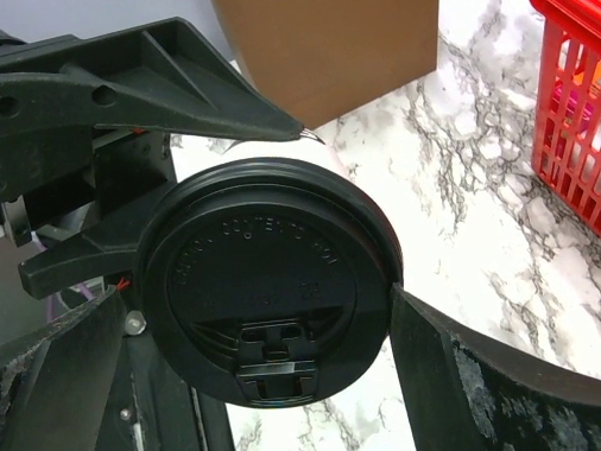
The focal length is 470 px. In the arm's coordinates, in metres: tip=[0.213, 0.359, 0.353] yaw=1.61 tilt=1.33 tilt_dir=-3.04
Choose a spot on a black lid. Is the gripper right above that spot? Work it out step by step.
Black lid: at (267, 274)
Where the gripper would land: (253, 303)
Error right in the picture ≈ 0.006 m
Error up in the picture ≈ 0.006 m
Picture right, in the arm's axes = (cos(yaw), sin(yaw)) = (cos(1.61), sin(1.61)) = (-0.039, 0.999)
Picture up, in the arm's axes = (-sin(yaw), cos(yaw)) = (-0.999, -0.039)
Move = error right × picture right + error up × picture up = 0.006 × (-0.039, 0.999) + 0.006 × (-0.999, -0.039) = (-0.006, 0.006) m
Target = tip + move = (0.213, 0.359) + (-0.006, 0.006) = (0.207, 0.365) m
Length of the move = √((-0.006)² + 0.006²) = 0.008 m
Lined up (within 0.02 m)? 0.008 < 0.02, so yes
